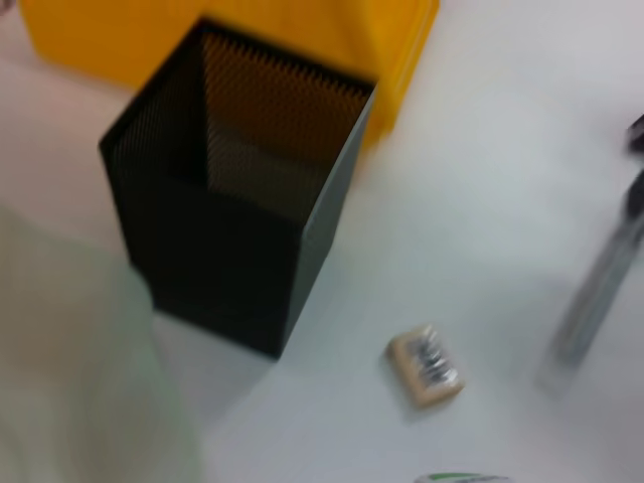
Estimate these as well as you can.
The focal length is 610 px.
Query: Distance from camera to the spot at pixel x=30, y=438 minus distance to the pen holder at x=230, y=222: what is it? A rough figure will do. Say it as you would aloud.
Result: Two inches
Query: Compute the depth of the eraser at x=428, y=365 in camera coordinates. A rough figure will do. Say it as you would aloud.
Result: Eleven inches
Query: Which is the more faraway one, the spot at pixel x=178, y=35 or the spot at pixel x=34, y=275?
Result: The spot at pixel x=178, y=35
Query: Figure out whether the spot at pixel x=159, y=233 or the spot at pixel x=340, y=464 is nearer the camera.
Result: The spot at pixel x=159, y=233
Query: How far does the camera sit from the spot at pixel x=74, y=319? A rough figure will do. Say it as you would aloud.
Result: Ten inches
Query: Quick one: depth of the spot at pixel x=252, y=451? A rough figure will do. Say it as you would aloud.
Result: Ten inches
